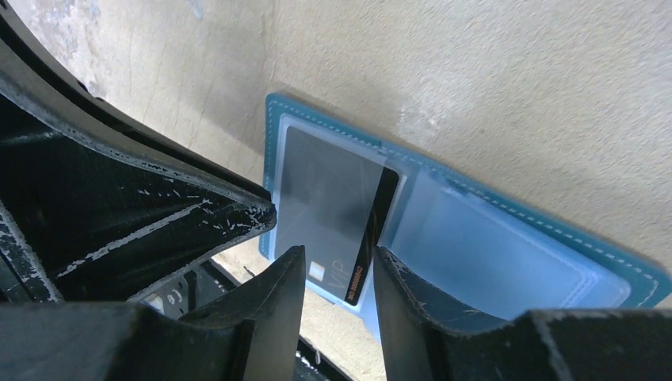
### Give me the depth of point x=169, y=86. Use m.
0.206 meters.

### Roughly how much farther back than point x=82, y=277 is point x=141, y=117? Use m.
0.129 meters.

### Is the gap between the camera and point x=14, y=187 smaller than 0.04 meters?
No.

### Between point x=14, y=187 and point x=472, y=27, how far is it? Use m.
0.138 meters.

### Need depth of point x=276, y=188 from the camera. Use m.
0.175 meters.

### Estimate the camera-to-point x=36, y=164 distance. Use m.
0.094 meters.

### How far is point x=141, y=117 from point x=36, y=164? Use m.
0.164 meters.

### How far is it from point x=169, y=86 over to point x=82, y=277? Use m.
0.133 meters.

